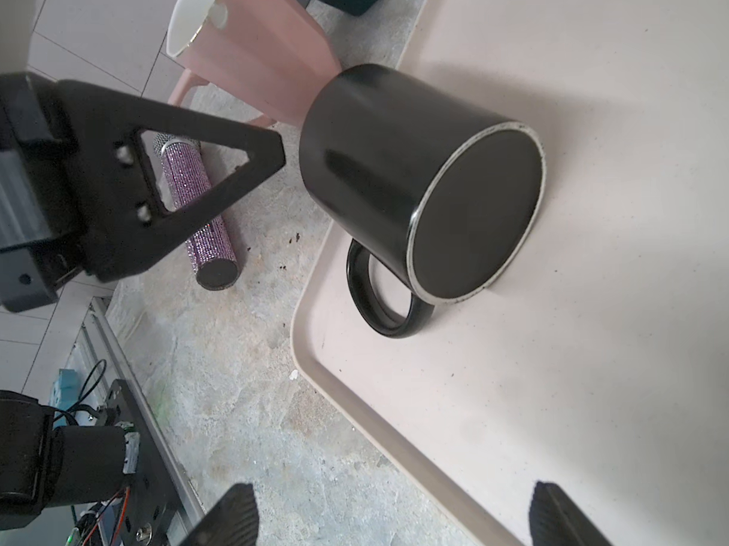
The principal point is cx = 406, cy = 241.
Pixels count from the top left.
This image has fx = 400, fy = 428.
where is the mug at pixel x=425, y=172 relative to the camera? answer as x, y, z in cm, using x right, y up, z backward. [1.3, 3.5, -14.7]
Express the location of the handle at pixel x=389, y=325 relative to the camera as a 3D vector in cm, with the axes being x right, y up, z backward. [0.0, -2.7, -23.6]
